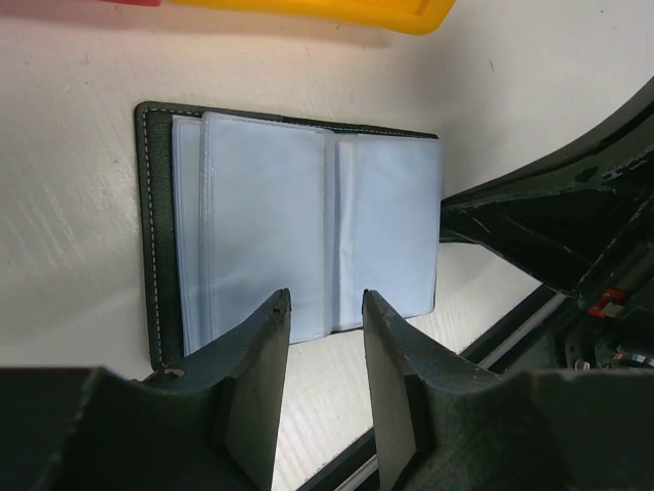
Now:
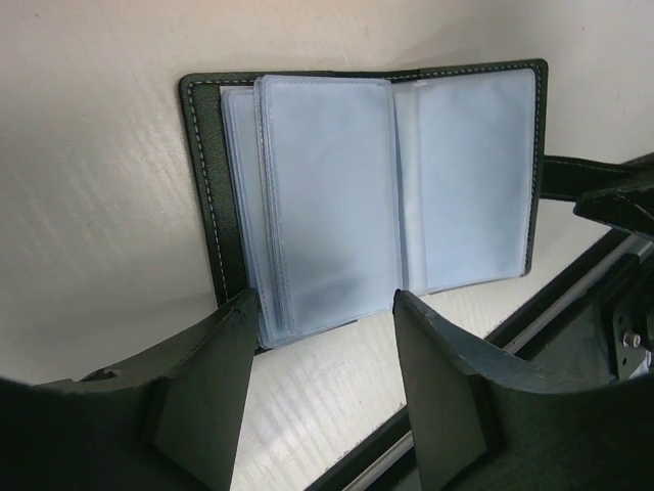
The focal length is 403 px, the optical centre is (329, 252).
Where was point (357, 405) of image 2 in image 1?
[334, 420]
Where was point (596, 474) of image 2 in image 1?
on the gripper
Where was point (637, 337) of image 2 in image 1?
[586, 364]
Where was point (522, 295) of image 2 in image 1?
[483, 324]
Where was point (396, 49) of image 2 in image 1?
[374, 112]
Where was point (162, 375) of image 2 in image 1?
on the gripper
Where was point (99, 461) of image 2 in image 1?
on the gripper
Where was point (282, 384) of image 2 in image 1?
hidden
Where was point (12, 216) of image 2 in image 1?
[53, 244]
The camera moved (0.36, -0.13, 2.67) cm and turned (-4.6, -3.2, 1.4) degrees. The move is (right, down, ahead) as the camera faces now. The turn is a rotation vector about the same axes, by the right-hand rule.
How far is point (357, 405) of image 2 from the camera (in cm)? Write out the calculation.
Same point in image 1: (334, 420)
Lens distortion: small
Without the rotation = (334, 420) rotated by (4.6, 3.2, -1.4) degrees = (360, 383)
Disparity in y = 383 - 405 = -22 px
Pixels from centre = 383 - 252 = 131 px
Depth = (focal length * move down - pixels from centre * move ahead) / disparity = (403 * (-0.13) - 131 * 2.67) / (-22) = (-52.39 - 349.77) / (-22) = -402.16 / (-22) = 18.3 cm
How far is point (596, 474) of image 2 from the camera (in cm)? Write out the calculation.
Same point in image 1: it moves with the camera, so can't triangulate
Depth ~ 4.2 cm
